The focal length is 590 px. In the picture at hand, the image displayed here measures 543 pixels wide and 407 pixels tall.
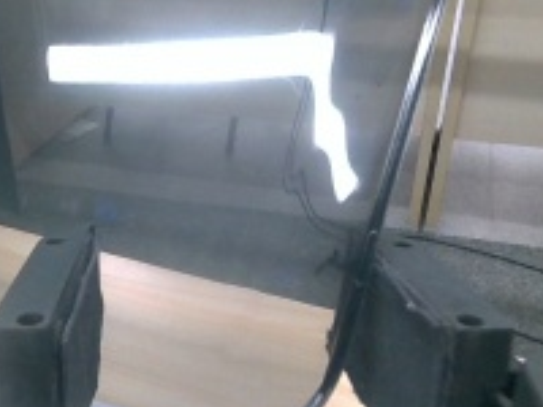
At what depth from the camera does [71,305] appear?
0.258 ft

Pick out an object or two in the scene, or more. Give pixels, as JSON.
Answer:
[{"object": "lid", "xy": [6, 74]}]

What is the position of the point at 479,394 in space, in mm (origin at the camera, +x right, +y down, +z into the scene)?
(25, 23, 75)

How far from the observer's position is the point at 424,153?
1343mm

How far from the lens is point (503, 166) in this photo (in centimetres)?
161.2

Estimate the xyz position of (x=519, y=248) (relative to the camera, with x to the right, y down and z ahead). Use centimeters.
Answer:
(54.8, 10.4, 143.4)

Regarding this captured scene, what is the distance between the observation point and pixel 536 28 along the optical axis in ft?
3.774

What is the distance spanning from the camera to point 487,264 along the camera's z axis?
1.378 metres

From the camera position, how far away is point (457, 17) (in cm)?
116.9

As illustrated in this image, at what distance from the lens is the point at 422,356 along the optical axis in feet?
0.252

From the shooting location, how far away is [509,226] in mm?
1479
